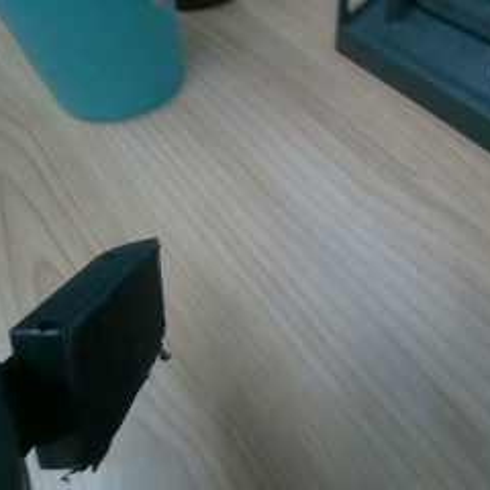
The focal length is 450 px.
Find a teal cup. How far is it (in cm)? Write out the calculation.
Position in the image: (101, 45)
Edge pixels: (29, 60), (182, 60)
Span in the image = 182 - 29 = 153 px
True span ≈ 6.0 cm
Depth = focal length · true span / span in the image = 450 · 6.0 / 153 = 17.6 cm
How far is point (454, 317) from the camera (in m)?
0.135
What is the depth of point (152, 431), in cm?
11.8
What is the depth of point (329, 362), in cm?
12.9
